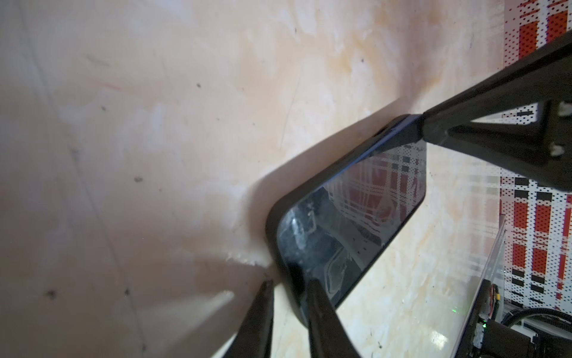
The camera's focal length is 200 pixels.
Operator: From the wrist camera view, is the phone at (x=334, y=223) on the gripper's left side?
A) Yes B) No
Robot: B)
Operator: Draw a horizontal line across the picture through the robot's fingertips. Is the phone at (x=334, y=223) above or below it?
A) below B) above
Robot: B)
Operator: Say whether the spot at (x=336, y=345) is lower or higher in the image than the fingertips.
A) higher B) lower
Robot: B)
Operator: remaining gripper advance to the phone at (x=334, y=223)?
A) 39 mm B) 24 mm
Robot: B)
